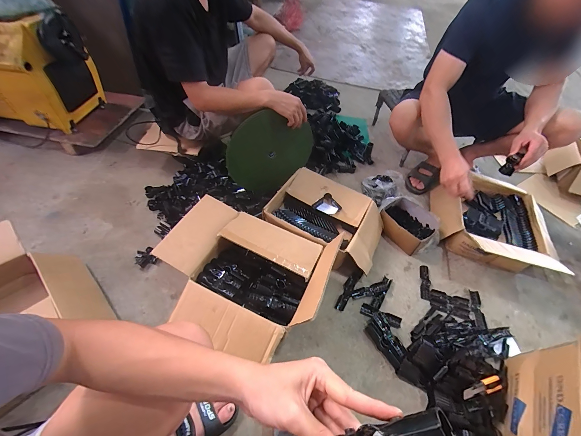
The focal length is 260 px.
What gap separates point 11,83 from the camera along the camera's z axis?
98.2cm

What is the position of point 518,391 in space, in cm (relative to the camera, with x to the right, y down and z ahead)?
(58.9, 44.6, 67.9)

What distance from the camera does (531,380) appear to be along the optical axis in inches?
25.97

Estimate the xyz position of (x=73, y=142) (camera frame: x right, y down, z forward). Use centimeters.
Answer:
(-93.0, -32.6, 112.7)

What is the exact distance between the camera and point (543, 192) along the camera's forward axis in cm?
127.6

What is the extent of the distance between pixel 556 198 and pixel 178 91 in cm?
172.0

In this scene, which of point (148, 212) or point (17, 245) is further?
point (148, 212)

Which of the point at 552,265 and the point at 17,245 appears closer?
the point at 17,245

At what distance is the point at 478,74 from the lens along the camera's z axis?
999mm

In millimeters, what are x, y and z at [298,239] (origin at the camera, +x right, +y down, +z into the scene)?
(25, 70, 864)

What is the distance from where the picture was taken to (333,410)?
0.278 m

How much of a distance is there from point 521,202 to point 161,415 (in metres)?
1.372

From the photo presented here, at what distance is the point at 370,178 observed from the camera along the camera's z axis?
1.254 meters

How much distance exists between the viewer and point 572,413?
0.531 metres

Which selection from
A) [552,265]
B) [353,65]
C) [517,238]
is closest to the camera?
[552,265]

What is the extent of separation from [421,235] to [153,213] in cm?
104.3

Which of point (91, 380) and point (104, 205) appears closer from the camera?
point (91, 380)

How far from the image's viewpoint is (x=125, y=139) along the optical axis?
49.34 inches

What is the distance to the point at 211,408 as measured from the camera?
0.638 metres

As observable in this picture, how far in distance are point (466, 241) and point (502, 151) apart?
0.532 metres

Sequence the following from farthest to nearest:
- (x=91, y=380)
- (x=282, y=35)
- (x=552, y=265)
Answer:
(x=282, y=35), (x=552, y=265), (x=91, y=380)

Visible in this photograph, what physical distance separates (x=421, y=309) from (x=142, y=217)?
41.68 inches

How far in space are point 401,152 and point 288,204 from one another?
0.773 m
